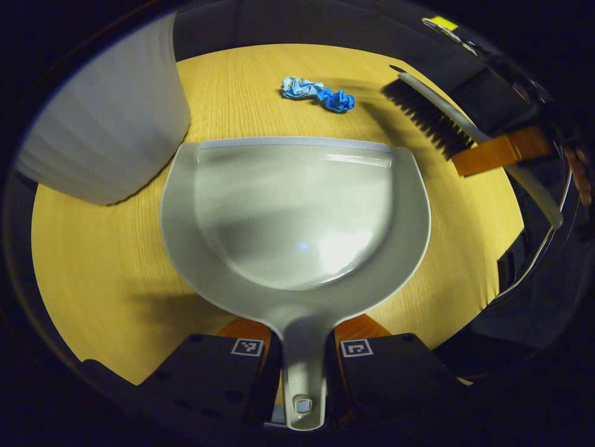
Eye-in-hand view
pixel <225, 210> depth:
160 millimetres
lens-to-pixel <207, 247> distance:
149 millimetres
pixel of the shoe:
Shoe not found
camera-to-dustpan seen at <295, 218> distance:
163 millimetres
